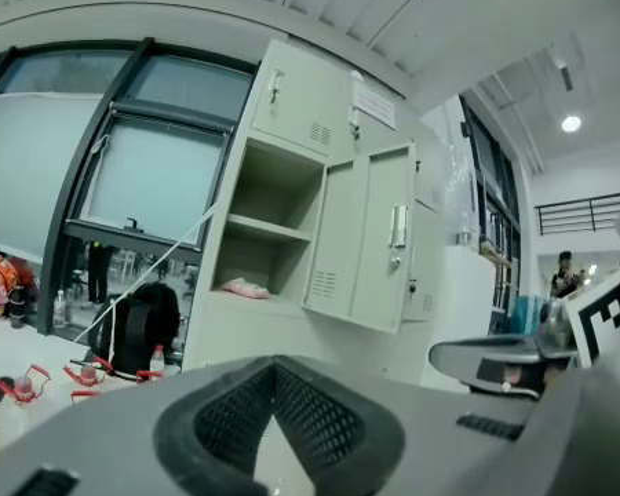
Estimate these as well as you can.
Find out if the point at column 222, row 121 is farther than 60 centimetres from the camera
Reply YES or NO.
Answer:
YES
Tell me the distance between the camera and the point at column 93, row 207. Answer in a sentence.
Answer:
In camera coordinates, the point at column 93, row 207 has a depth of 81.1 centimetres.
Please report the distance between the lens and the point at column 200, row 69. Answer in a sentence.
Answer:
The picture puts the point at column 200, row 69 at a depth of 116.2 centimetres.
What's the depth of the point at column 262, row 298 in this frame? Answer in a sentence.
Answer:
The point at column 262, row 298 sits 54.2 centimetres from the camera.
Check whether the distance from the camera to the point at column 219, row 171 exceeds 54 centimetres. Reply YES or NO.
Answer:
YES
